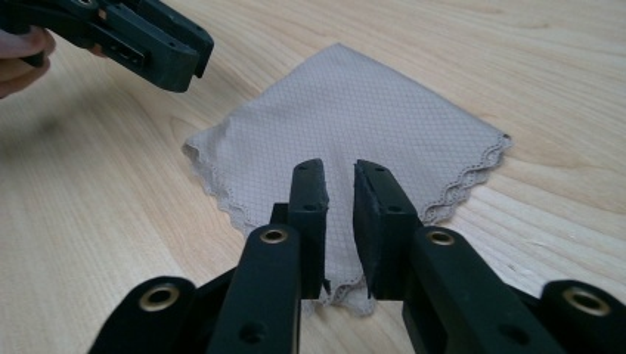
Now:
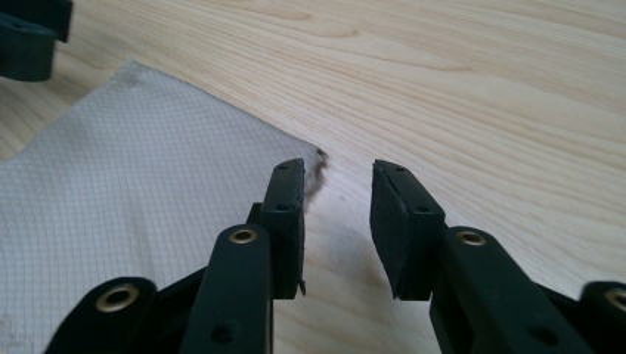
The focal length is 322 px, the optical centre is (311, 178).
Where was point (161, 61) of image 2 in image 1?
[373, 34]
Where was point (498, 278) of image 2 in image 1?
on the gripper
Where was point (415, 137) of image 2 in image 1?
[614, 107]
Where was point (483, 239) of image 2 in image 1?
on the gripper
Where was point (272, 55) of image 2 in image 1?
[470, 37]
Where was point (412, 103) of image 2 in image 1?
[609, 82]
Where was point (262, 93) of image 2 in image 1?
[465, 63]
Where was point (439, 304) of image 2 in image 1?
on the gripper
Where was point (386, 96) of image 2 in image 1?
[581, 75]
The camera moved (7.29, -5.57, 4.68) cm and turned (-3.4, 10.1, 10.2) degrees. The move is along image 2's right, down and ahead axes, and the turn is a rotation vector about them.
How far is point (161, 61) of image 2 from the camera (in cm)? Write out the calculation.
In image 1: (373, 34)
Lens distortion: small
Corrected for the turn = (373, 34) rotated by (3.4, -10.1, -10.2) degrees = (288, 8)
Parallax in x = 288 - 161 = 127 px
Pixels from centre = 288 - 311 = -23 px
Depth = (focal length * move right - pixels from centre * move ahead) / parallax = (322 * 7.29 - (-23) * 4.68) / 127 = (2347.38 - (-107.64)) / 127 = 2455.02 / 127 = 19.3 cm
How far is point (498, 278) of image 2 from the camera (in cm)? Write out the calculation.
In image 1: it moves with the camera, so can't triangulate
Depth: about 5.8 cm
